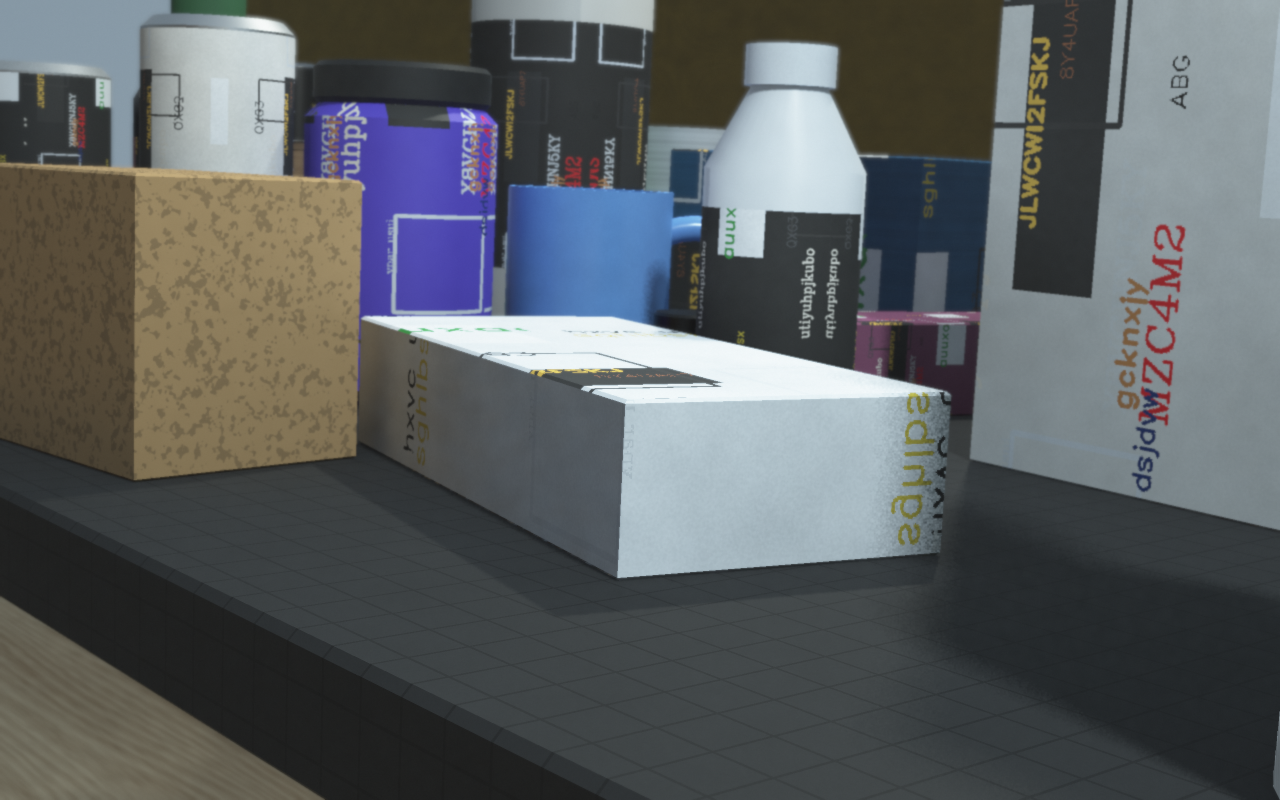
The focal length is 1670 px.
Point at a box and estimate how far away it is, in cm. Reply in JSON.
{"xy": [178, 318], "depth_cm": 44.7}
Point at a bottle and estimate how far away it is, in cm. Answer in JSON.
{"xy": [784, 214], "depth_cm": 52.5}
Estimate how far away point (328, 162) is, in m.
0.59
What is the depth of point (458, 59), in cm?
507.3
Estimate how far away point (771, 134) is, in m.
0.53
